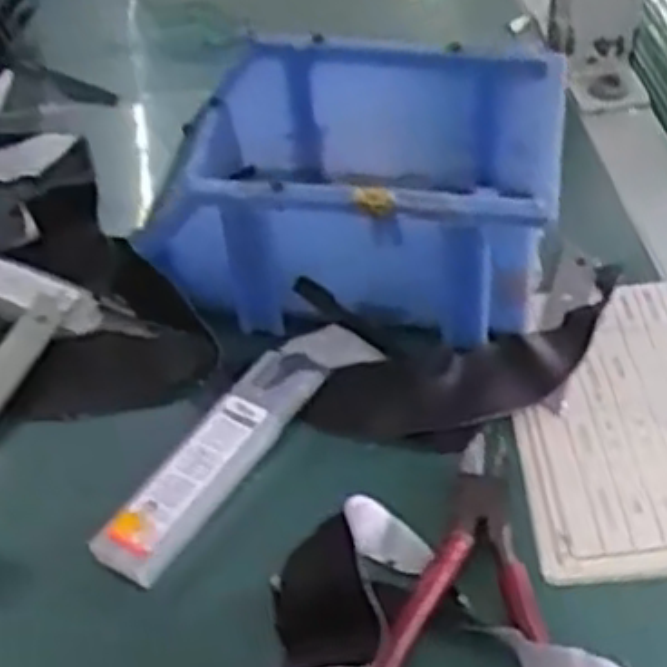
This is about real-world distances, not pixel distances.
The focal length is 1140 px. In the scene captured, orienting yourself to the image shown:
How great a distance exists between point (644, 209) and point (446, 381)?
0.25 meters

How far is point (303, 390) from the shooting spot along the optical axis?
1.494 ft

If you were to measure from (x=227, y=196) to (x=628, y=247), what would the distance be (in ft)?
0.85

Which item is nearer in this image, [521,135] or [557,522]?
[557,522]

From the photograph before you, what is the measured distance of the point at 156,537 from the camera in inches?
16.26

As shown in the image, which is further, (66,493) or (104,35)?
(104,35)

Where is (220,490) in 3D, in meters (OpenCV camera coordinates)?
(-0.042, 0.059, 0.433)

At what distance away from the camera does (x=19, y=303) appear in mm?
512

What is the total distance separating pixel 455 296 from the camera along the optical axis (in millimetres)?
469

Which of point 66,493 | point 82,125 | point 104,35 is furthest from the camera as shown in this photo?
point 104,35

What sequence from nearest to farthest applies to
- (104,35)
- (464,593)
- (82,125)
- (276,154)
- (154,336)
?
(464,593)
(154,336)
(276,154)
(82,125)
(104,35)

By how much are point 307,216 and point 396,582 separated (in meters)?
0.14

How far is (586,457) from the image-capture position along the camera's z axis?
17.41 inches

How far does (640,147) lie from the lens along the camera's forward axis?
2.085 ft

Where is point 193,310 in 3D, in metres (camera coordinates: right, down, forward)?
(-0.059, -0.010, 0.493)

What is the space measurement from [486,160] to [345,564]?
250mm

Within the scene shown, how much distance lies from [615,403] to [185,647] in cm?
19.4

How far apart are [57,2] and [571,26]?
346 mm

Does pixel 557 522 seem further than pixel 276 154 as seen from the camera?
No

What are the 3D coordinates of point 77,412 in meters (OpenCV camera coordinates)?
(-0.104, 0.032, 0.478)

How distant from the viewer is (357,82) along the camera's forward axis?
53.2cm

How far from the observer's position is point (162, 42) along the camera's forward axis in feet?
2.40

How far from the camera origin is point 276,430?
17.77 inches
